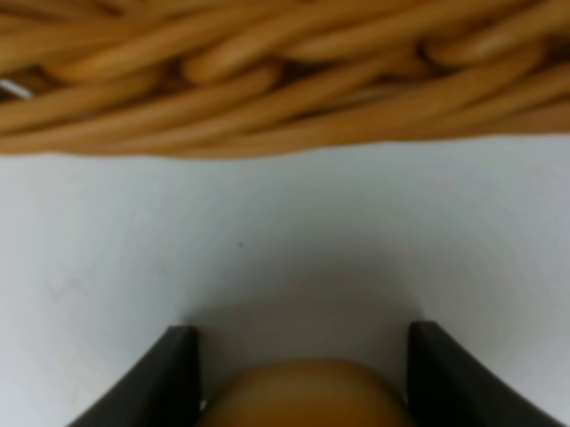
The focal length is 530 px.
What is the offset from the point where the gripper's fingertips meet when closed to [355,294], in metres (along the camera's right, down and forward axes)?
(0.012, -0.012, 0.008)

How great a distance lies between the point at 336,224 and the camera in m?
0.126

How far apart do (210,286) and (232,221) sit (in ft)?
0.055

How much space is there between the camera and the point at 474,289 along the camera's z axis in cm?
12.9

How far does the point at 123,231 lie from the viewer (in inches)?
4.93

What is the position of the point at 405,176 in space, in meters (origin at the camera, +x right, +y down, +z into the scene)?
(0.028, -0.009, 0.125)

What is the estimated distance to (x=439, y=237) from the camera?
127mm

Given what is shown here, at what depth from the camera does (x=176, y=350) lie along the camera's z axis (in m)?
0.104

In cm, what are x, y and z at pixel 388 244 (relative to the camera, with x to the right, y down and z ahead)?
(2.5, 0.6, 12.7)

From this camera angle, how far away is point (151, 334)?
0.422 feet

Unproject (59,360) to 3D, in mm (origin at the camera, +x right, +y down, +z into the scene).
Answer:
(-54, 34, 129)

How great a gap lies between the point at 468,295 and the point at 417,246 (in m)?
0.017

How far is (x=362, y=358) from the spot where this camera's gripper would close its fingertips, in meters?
0.018

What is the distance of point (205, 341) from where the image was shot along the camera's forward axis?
0.422 ft

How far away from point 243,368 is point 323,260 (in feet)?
0.107

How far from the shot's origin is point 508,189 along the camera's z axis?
12.5cm

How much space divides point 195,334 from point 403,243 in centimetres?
5.2

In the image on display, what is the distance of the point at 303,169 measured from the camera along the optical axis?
0.407 feet

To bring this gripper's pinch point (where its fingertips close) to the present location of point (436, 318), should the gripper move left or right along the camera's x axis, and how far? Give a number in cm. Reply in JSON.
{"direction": "right", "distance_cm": 3.2}

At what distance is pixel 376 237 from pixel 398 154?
2.0 cm
